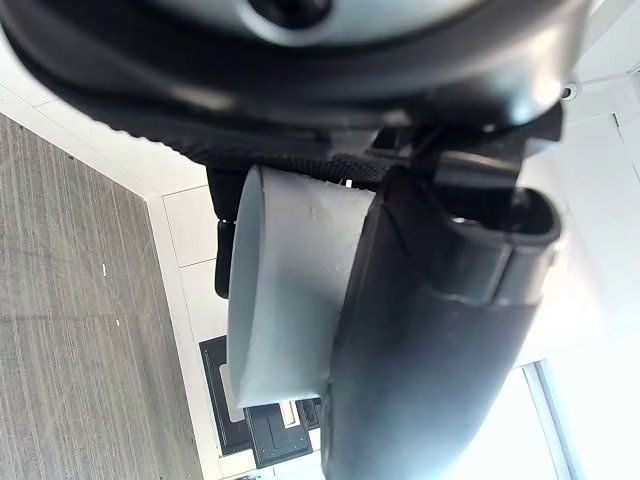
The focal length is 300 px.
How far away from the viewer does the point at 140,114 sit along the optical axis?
0.05m

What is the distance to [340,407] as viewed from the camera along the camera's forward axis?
7.7 centimetres

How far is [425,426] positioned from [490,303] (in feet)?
0.10

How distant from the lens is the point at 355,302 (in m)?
0.07

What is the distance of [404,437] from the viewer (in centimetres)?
6.8

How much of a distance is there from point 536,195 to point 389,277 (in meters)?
0.03

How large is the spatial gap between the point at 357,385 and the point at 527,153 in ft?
0.20

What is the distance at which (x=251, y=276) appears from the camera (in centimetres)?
12.1

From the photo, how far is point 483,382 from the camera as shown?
0.06 metres

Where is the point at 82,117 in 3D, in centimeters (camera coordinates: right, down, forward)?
(-83.4, -44.9, 101.3)

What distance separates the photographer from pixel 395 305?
61 mm

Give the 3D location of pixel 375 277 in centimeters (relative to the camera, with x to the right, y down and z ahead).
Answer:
(0.9, 0.5, 6.4)

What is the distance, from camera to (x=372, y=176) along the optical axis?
107 mm

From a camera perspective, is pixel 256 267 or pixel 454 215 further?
pixel 256 267

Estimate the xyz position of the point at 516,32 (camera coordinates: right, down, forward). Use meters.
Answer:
(0.027, -0.033, 0.045)

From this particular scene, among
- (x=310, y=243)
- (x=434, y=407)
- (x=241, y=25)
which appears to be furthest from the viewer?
(x=310, y=243)

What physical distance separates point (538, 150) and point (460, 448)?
66 mm

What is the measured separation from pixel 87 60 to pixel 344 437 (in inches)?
3.55

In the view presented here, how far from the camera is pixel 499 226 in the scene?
6.1 centimetres

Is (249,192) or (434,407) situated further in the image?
(249,192)

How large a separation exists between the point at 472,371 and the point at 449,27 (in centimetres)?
5.9

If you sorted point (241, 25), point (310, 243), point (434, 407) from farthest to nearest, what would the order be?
point (310, 243), point (434, 407), point (241, 25)

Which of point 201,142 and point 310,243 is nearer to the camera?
point 201,142
